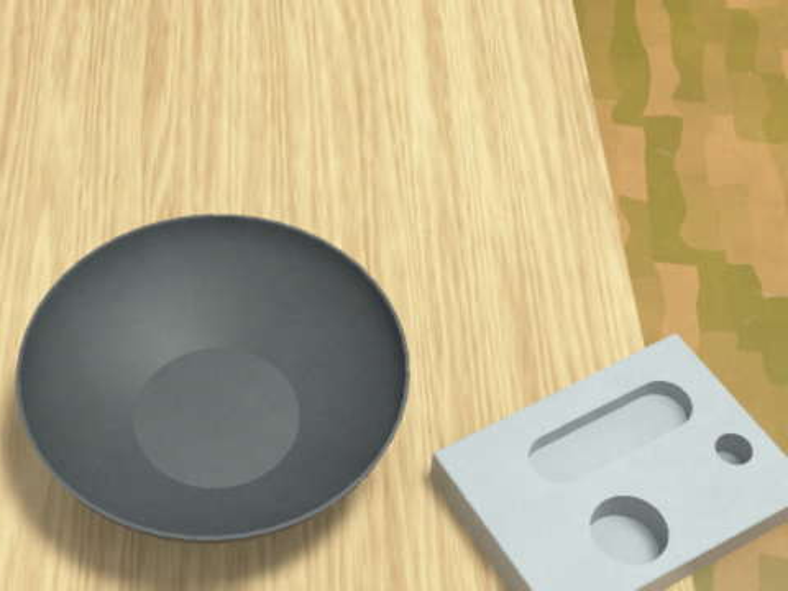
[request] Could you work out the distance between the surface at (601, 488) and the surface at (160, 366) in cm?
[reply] 18.7 cm
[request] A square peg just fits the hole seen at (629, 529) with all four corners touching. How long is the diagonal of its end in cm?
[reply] 3.0 cm
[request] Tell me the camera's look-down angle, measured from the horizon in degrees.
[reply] 53°
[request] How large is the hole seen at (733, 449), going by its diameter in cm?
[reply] 1.5 cm
